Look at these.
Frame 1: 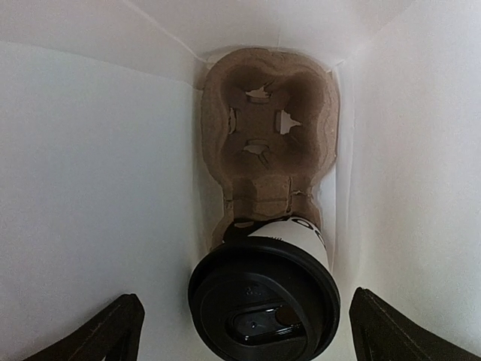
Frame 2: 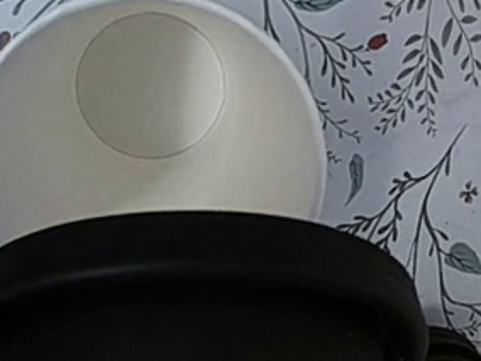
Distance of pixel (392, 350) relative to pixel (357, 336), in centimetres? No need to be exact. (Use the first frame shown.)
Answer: 3 cm.
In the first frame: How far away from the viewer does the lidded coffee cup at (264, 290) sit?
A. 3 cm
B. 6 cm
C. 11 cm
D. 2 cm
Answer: C
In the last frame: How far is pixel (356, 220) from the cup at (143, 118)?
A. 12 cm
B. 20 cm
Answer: A
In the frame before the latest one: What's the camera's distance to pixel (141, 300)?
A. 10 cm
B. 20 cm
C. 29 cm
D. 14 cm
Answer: A
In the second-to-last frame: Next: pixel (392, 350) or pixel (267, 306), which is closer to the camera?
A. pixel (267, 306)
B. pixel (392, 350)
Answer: B
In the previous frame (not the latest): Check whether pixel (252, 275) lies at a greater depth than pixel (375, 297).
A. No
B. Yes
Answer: B
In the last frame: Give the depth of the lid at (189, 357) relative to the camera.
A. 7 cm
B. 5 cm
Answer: A
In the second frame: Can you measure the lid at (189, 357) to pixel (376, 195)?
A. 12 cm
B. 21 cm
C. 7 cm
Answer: B
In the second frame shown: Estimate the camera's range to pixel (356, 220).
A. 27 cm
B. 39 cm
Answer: A
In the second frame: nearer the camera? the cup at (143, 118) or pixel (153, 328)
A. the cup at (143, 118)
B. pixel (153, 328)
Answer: B
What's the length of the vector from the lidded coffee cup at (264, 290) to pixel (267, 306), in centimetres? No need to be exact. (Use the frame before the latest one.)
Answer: 1 cm.
